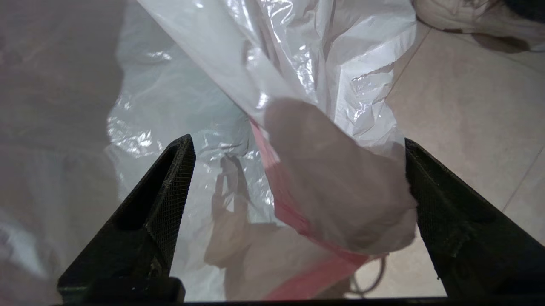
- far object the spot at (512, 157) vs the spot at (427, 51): spot at (427, 51)
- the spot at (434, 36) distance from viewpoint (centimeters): 60
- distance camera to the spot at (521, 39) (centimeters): 55
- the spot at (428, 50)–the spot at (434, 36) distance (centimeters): 4
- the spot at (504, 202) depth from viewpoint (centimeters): 50
